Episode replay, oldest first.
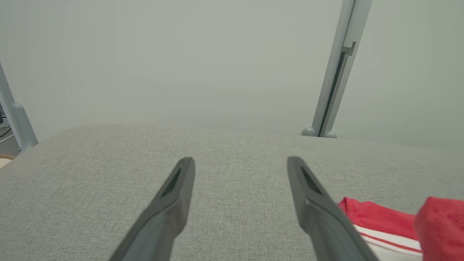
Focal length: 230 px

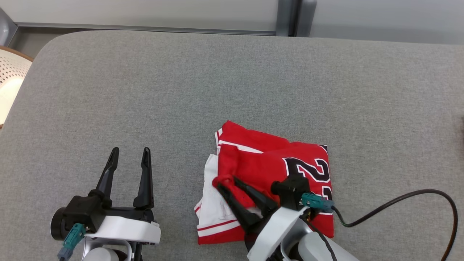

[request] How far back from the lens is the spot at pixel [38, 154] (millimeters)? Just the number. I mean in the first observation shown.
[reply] 345
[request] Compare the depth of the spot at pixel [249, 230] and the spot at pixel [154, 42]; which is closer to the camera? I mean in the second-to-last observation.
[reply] spot at pixel [249, 230]
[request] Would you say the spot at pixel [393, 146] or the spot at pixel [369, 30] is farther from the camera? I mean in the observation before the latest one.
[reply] spot at pixel [369, 30]
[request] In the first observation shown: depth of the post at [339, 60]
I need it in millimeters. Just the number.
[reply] 652
